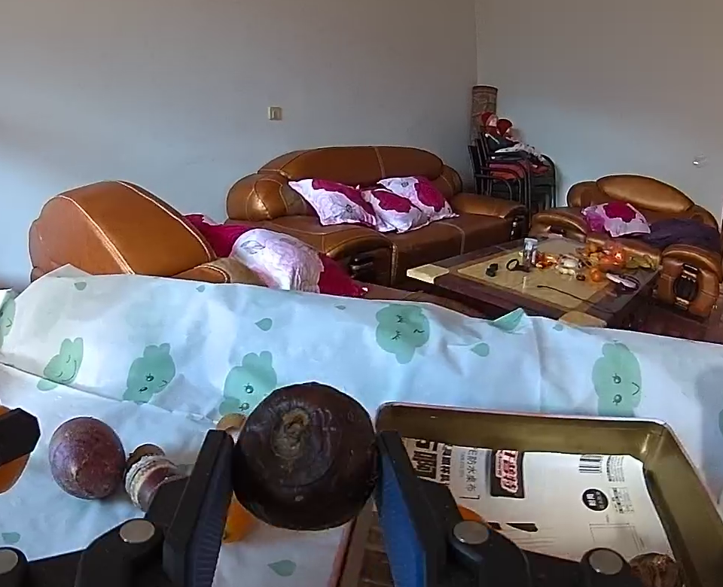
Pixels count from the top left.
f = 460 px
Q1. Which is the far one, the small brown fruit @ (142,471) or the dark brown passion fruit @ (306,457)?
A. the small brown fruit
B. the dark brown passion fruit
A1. A

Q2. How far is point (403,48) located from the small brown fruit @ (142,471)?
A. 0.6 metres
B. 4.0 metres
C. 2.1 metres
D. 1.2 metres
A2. B

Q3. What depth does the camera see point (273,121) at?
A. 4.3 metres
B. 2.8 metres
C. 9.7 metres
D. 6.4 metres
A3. B

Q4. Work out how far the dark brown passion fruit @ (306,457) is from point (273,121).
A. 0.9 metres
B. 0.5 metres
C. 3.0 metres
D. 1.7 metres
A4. C

